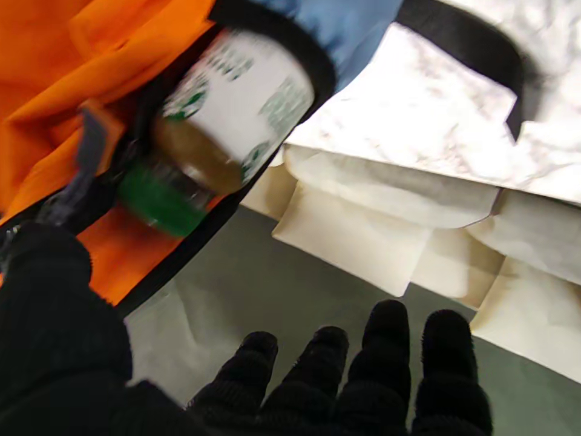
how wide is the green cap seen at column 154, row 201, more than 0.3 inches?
Yes.

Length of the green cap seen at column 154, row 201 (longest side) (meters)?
0.036 meters.

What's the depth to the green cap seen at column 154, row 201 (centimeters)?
14.2 centimeters.

